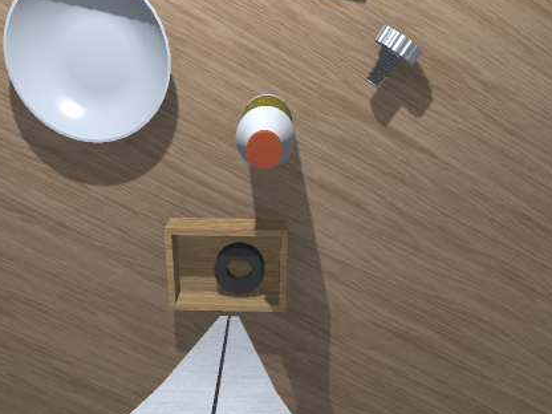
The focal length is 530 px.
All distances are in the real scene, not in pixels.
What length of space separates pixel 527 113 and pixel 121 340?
1.867ft

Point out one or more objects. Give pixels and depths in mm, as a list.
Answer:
- bolt (392, 52): 552 mm
- bottle (266, 132): 436 mm
- tray (202, 256): 652 mm
- bowl (86, 53): 578 mm

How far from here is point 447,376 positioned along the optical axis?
0.709 m

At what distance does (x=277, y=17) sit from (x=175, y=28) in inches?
4.30

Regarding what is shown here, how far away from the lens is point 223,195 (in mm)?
631

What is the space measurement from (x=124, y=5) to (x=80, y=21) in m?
0.053

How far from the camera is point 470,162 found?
620 millimetres

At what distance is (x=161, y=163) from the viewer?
61.9 centimetres

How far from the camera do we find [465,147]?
2.017 feet

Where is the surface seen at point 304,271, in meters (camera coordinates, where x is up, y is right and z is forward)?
(-0.082, 0.036, 0.661)

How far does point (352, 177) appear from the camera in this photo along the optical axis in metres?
0.625

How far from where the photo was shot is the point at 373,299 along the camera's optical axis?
67.3 centimetres

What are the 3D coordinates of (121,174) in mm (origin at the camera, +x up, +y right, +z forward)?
(38, -183, 623)

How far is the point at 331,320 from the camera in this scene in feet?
2.240
